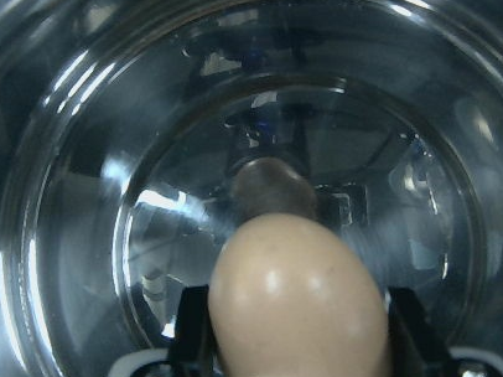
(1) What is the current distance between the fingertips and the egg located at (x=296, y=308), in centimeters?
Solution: About 3.9 cm
